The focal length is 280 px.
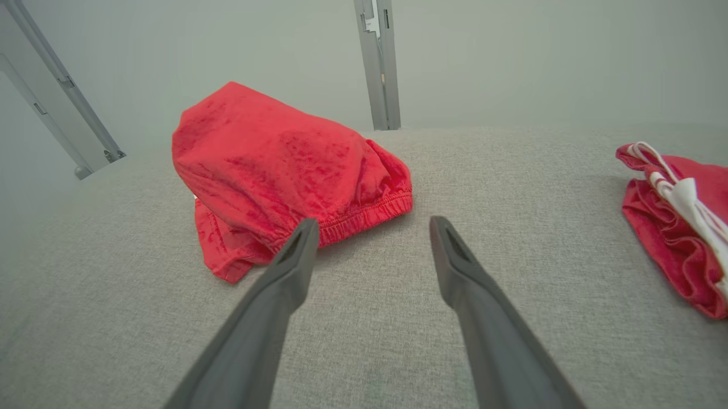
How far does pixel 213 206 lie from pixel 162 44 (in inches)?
31.94

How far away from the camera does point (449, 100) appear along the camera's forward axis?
0.67m

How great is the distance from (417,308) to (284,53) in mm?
709

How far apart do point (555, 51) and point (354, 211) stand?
24.22 inches

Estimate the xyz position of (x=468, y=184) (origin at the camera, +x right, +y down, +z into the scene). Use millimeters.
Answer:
(102, -19, 273)

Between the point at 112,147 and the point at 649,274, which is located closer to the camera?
the point at 649,274

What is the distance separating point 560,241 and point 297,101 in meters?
0.71

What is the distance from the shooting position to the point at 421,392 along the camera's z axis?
0.15 metres

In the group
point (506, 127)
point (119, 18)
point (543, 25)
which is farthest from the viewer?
point (119, 18)

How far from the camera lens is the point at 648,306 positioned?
0.16 meters

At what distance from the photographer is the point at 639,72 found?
541 mm

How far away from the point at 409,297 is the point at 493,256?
7.0cm

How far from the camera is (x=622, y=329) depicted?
0.15m

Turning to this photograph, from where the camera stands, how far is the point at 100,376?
0.607ft

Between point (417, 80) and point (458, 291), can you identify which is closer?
point (458, 291)

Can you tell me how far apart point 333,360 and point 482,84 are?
65.9cm

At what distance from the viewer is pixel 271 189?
196mm

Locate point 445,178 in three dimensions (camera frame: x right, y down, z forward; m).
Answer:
(0.084, -0.027, 0.287)

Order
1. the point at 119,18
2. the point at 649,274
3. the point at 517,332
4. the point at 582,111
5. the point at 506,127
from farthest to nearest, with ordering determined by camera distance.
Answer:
the point at 119,18 → the point at 582,111 → the point at 506,127 → the point at 649,274 → the point at 517,332

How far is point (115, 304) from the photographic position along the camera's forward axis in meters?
0.23

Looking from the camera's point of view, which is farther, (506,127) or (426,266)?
(506,127)

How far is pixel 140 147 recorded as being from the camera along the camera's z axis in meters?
0.99

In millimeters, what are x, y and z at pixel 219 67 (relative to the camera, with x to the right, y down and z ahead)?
(-388, -370, 743)
